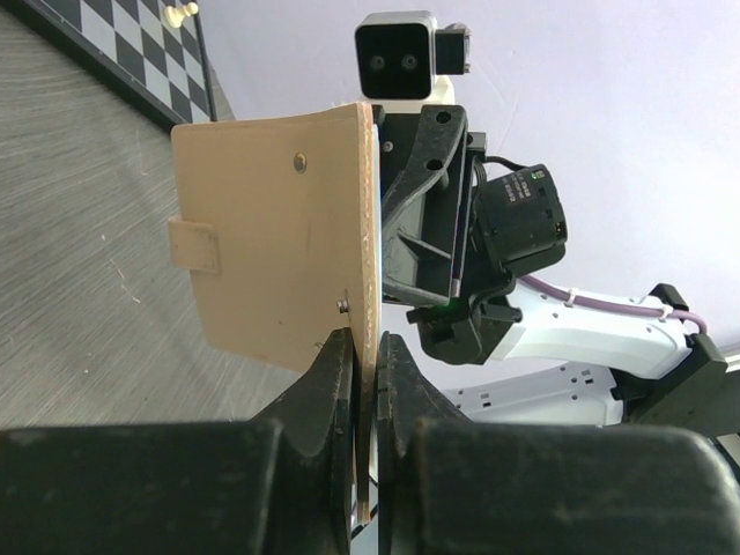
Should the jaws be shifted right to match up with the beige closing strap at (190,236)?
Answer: No
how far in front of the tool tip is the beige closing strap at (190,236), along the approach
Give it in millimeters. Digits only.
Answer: 41
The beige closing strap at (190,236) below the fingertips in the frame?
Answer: No
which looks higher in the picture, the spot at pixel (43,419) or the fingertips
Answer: The fingertips
